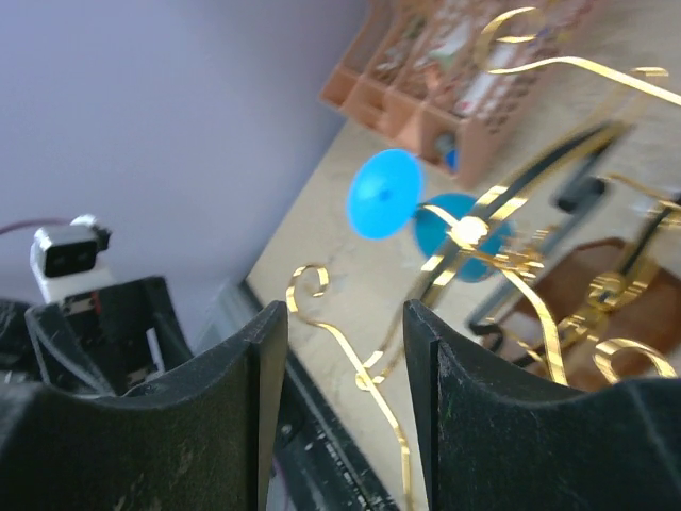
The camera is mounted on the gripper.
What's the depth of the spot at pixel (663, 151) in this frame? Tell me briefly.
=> The range from the camera to the spot at pixel (663, 151) is 44.9 cm.
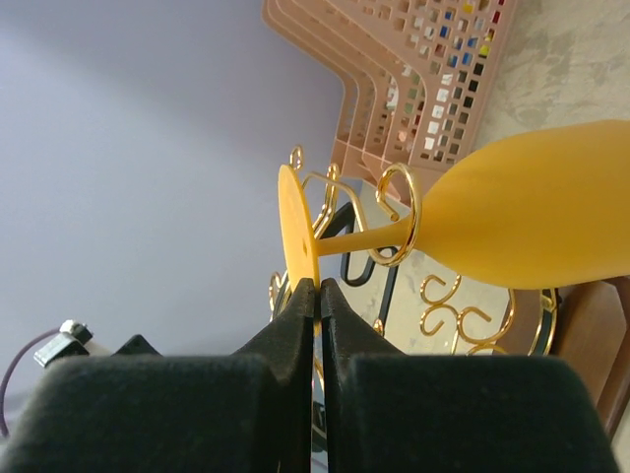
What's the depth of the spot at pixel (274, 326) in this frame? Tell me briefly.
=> The range from the camera to the spot at pixel (274, 326) is 9.5 cm.
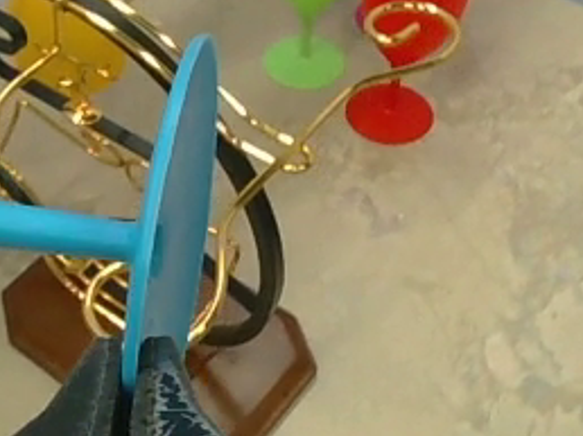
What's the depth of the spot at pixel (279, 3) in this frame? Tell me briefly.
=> The range from the camera to the spot at pixel (279, 3) is 87.3 cm.
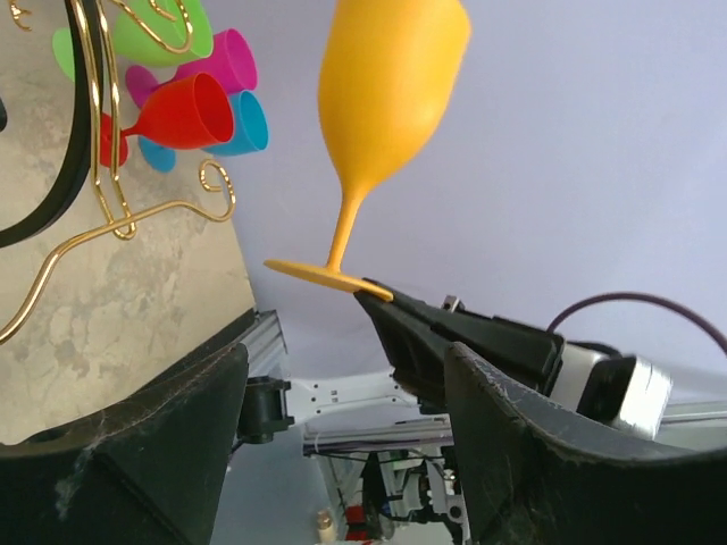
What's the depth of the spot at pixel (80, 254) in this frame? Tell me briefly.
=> The range from the camera to the spot at pixel (80, 254) is 50.9 cm.
